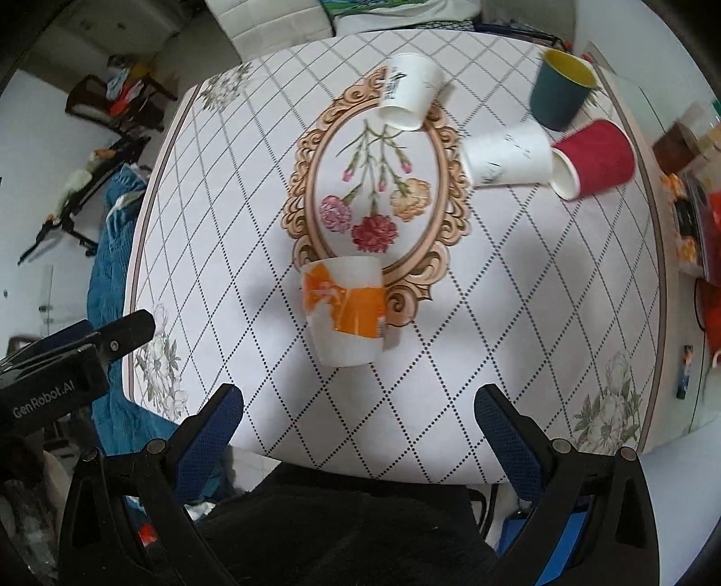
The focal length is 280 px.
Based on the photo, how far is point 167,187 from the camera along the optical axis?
1.081 feet

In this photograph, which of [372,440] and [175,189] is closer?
[372,440]

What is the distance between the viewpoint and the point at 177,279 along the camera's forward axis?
1.040ft

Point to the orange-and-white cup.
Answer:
[344, 310]

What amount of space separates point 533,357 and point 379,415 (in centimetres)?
17.1

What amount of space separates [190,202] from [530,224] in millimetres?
426

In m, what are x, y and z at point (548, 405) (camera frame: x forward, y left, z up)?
(0.236, -0.209, -0.110)

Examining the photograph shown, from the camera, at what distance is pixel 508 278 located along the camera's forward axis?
9.76 inches

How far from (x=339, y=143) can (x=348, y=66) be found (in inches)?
5.67

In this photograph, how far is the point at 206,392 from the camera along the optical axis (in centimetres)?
30.5

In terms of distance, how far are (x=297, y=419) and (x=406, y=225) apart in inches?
9.30

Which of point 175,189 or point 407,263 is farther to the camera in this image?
point 175,189

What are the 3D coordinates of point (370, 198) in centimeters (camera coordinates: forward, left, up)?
(27.4, -1.4, 11.0)

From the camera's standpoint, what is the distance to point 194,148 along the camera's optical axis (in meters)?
0.322

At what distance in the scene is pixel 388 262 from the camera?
0.270 meters

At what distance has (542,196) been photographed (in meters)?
0.240

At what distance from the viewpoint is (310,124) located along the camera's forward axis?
288mm
